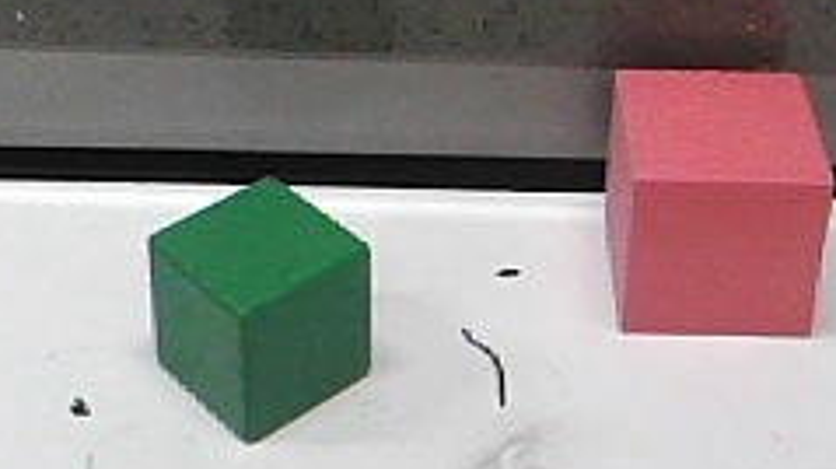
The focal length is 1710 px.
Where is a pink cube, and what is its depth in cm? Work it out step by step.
Pixel: (718, 169)
Endpoints: (715, 329), (722, 70)
Apparent span = √((722 − 715)² + (329 − 70)²) = 259 px
Actual span ≈ 8.1 cm
Distance from the camera = focal length × actual span / apparent span = 1710 × 8.1 / 259 = 53.5 cm
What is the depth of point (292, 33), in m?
0.57
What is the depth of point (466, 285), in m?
0.56
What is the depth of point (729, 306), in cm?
52.8
